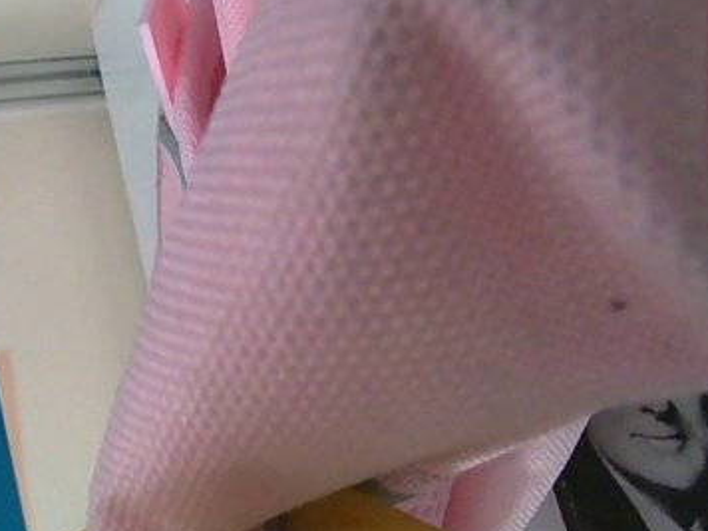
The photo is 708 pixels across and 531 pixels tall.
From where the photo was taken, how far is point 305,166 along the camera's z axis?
0.179 ft

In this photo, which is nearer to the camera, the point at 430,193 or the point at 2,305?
the point at 430,193

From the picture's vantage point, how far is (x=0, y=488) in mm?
628

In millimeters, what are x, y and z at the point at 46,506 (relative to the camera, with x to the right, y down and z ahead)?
(-261, 205, 643)

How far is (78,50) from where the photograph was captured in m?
0.697

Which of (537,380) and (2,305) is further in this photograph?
(2,305)

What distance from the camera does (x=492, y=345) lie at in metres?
0.064

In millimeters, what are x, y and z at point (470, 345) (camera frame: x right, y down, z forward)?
(9, 6, 63)

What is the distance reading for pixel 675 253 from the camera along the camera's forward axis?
0.059 m

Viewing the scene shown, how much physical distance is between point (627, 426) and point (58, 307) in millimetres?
563

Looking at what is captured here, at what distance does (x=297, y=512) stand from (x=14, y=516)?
0.642 m

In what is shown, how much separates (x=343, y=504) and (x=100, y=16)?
628 millimetres

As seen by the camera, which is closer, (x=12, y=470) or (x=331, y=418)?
(x=331, y=418)

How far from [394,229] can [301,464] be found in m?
0.021

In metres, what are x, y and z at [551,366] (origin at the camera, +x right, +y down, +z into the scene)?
(0.016, 0.008, 0.066)

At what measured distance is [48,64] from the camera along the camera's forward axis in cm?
69.4

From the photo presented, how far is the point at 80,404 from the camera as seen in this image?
672mm

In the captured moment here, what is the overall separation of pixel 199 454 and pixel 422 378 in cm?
1.8

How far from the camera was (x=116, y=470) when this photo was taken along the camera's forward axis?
6.2 cm

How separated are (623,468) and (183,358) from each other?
0.666 ft

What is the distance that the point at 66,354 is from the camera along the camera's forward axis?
67.4cm
